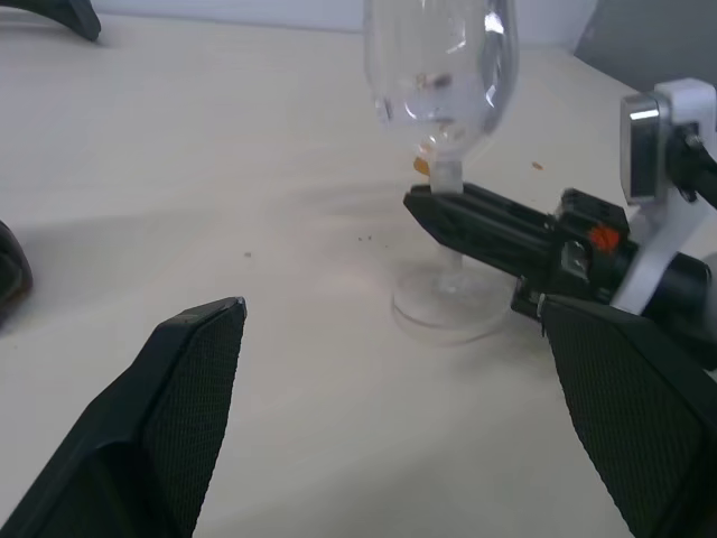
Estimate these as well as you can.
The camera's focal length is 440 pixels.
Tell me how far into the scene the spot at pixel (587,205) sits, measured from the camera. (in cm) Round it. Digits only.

21

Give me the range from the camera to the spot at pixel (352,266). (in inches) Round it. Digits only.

12

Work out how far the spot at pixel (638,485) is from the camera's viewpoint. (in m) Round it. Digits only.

0.07

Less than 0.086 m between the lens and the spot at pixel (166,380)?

yes

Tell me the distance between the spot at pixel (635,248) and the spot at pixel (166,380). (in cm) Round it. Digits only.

20

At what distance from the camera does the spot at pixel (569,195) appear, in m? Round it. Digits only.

0.22

